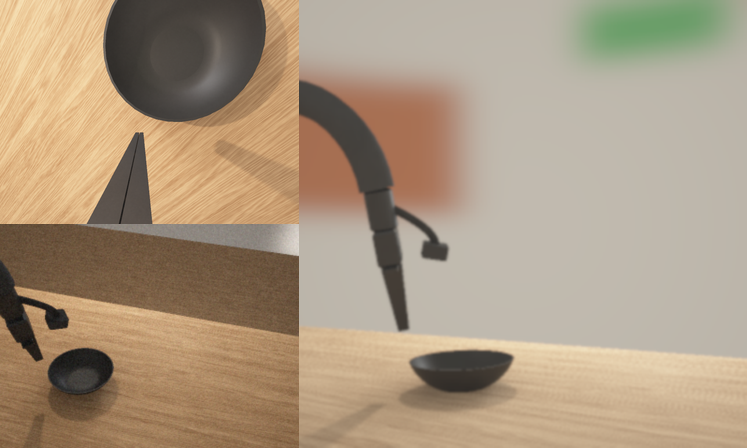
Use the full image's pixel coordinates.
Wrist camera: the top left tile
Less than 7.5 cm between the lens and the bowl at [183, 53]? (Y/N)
N
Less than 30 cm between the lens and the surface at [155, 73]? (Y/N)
Y
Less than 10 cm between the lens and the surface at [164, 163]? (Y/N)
N
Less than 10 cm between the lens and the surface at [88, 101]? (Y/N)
N
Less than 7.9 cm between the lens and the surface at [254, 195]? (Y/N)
N
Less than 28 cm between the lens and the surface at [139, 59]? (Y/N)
Y
